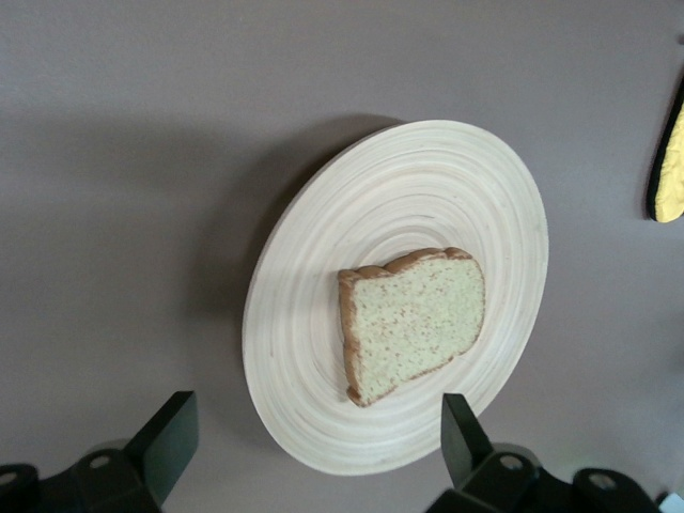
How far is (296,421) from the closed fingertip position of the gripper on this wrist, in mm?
175

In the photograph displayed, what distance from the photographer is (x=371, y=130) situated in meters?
0.323

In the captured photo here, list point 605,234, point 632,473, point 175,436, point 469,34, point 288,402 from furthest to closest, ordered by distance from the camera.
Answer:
point 632,473
point 605,234
point 469,34
point 288,402
point 175,436

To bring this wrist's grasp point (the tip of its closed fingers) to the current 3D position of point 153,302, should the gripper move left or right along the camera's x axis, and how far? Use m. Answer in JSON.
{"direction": "left", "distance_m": 0.116}

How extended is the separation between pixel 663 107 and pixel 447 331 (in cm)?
43.2

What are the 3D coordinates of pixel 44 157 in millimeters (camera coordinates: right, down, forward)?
(-162, -56, 221)

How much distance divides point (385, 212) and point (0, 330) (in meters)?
0.257

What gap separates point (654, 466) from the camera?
913 mm

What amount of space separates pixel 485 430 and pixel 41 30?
1.843ft

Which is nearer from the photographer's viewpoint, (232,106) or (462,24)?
(232,106)

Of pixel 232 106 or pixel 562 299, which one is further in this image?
pixel 562 299

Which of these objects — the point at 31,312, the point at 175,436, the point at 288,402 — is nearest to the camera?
the point at 175,436

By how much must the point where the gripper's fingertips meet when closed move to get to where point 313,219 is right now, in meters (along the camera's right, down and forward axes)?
(-0.011, -0.090, 0.118)

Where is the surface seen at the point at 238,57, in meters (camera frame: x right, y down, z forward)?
(-0.066, -0.127, 0.257)

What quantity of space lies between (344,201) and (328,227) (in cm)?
2.1

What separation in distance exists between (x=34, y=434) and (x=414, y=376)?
0.282m

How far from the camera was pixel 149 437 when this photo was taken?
11.7 cm

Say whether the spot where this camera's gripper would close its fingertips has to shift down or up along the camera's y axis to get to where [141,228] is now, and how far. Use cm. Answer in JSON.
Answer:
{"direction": "up", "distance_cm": 8.3}

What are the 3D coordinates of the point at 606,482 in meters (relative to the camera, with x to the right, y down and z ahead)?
(0.060, 0.051, 0.095)

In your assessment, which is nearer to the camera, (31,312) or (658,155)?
(31,312)

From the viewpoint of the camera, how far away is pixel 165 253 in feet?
0.876

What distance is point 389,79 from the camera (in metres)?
0.317

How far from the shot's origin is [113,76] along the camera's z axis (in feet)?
0.745

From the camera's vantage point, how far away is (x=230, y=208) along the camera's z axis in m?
0.282

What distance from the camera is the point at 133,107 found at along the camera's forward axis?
0.236 m

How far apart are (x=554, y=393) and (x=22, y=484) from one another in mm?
628

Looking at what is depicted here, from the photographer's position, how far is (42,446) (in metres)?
0.260
